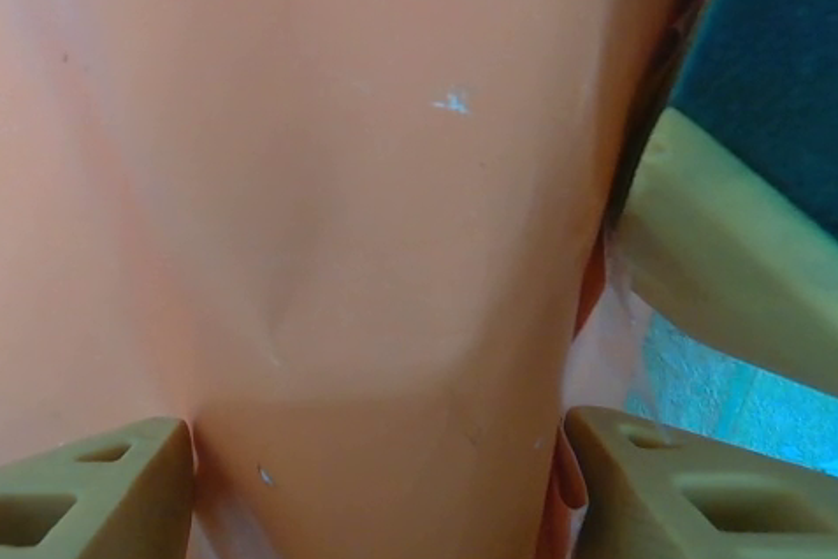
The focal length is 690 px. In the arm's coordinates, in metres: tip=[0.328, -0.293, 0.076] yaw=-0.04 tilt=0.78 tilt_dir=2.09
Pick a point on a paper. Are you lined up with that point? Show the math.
Paper: at (306, 125)
Spot straight below the gripper: (373, 440)
Offset right in the picture: about 0.002 m
Offset up in the picture: about 0.039 m
Picture right, in the arm's axes = (cos(yaw), sin(yaw)) = (cos(-0.04), sin(-0.04)) = (0.999, -0.040)
Picture up, in the arm's axes = (-sin(yaw), cos(yaw)) = (0.040, 0.999)
Move = offset right * picture right + offset up * picture up = 0.002 * (0.999, -0.040) + 0.039 * (0.040, 0.999) = (0.004, 0.039) m
Goal = tip + move = (0.328, -0.293) + (0.004, 0.039) = (0.332, -0.254) m
Length of the move = sqrt(0.004^2 + 0.039^2) = 0.039 m
Lined up (within 0.02 m)? 0.039 >= 0.02, so no
